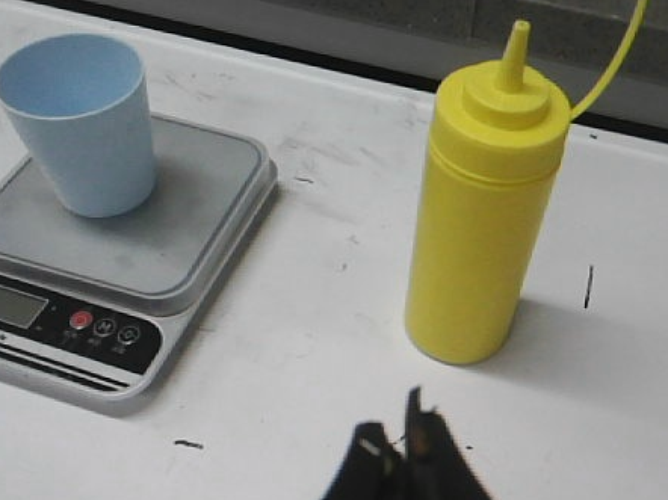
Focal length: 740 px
Prompt: depth from camera for the surface at (177, 103)
I need it in metres.
Response: 0.592

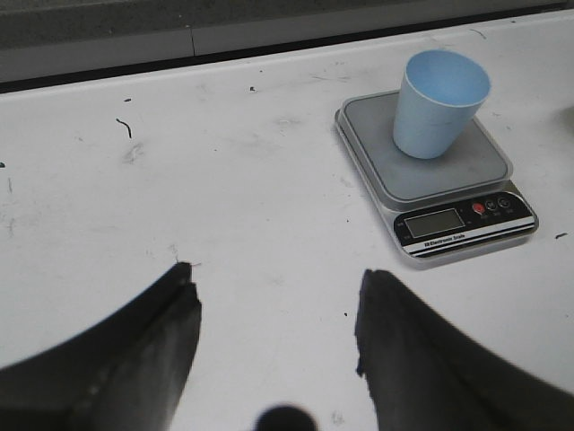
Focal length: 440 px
Prompt: depth from camera for the surface at (371, 324)
I need it in metres.
Response: 0.111

